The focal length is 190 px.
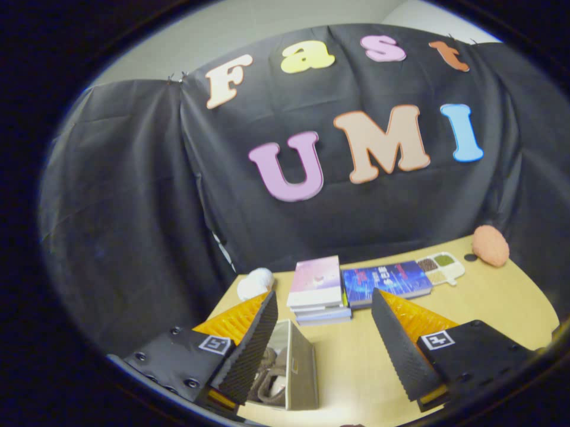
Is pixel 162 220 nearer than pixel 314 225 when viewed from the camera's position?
Yes

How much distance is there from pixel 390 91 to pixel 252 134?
62.6cm

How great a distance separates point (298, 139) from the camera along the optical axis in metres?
0.739

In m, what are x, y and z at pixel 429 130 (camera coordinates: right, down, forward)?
(0.568, -0.416, 0.570)

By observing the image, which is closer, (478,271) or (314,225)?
(478,271)

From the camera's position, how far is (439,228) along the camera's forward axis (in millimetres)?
688

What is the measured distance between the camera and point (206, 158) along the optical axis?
855mm

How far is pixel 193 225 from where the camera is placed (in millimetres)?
842

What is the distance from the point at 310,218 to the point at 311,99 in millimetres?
595

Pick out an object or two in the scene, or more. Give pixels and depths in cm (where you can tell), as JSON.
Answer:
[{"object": "blue book", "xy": [386, 281], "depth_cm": 48.4}, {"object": "table", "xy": [477, 308], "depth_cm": 25.7}, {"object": "storage box", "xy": [301, 370]}, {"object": "white divided tray", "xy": [442, 267], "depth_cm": 47.6}, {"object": "orange fuzzy ball", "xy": [490, 244], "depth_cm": 36.2}]

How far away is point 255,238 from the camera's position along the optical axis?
952 millimetres

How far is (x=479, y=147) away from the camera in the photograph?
49.5 centimetres

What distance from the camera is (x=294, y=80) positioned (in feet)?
2.154

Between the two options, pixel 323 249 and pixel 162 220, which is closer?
pixel 162 220

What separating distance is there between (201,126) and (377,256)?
1.117 meters

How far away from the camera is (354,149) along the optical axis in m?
0.696

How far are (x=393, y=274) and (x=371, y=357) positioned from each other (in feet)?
1.003

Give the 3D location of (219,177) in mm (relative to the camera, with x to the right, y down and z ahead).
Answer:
(-317, -198, 887)
